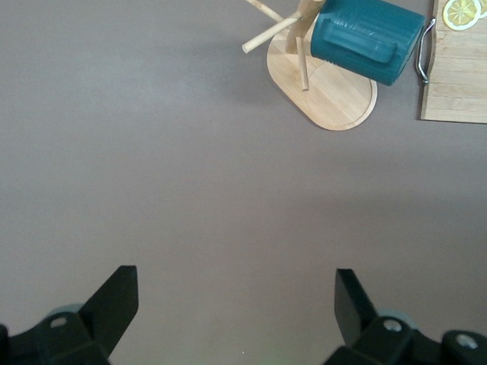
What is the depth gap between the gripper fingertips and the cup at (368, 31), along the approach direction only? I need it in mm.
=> 177 mm
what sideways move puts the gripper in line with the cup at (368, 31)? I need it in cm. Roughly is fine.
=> 12 cm to the right
